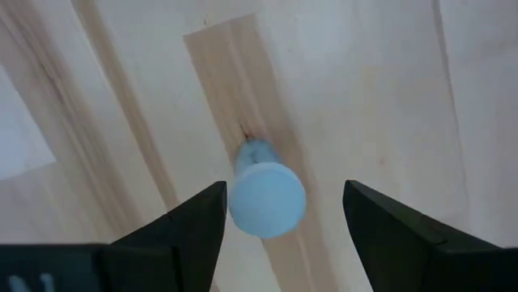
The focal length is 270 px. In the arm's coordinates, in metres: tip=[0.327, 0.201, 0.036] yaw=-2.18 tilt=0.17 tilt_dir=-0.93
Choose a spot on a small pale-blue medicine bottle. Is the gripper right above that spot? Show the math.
Small pale-blue medicine bottle: at (267, 199)
Where the gripper would land: (286, 193)
Offset right in the image ≈ -0.009 m
Offset up in the image ≈ 0.005 m (measured parallel to the ground, though from here the point appears below the landing spot)
Image right, in the arm's axes = (cos(yaw), sin(yaw)) = (cos(-2.18), sin(-2.18)) = (-0.572, -0.820)
Image up, in the arm's axes = (-sin(yaw), cos(yaw)) = (0.820, -0.572)
Move = offset right × image right + offset up × image up = -0.009 × (-0.572, -0.820) + 0.005 × (0.820, -0.572) = (0.009, 0.005) m
Goal = tip + move = (0.327, 0.201) + (0.009, 0.005) = (0.336, 0.206) m
Distance to move = √(0.009² + 0.005²) = 0.010 m
Lined up (within 0.02 m)? 0.010 < 0.02, so yes
